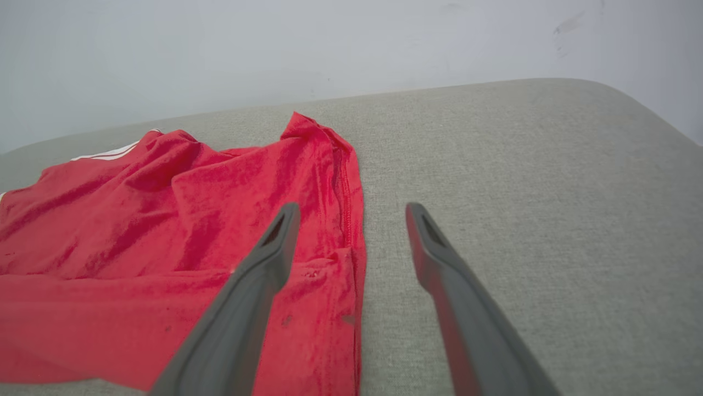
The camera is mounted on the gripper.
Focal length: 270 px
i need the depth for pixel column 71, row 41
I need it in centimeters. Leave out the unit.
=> 51.2
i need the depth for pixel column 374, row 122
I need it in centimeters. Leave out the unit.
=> 32.2
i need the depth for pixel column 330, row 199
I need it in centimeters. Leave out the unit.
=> 22.6
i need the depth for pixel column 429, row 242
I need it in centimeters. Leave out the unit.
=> 8.7
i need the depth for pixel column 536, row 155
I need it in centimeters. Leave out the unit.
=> 24.8
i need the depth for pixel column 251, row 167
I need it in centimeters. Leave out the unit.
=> 24.5
